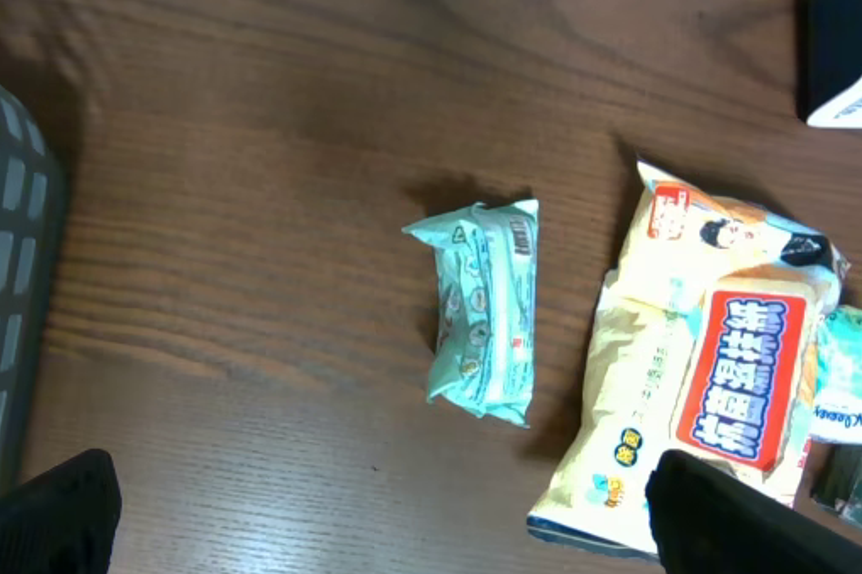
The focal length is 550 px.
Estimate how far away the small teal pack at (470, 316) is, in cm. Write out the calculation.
Real span: about 10.6 cm
Opposite edges: (470, 207), (470, 410)
Span in pixels = 410 - 207 = 203 px
Distance = focal length * real span / span in pixels = 550 * 10.6 / 203 = 28.7 cm
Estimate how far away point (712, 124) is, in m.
0.337
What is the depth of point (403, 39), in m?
0.329
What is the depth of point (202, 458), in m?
0.308
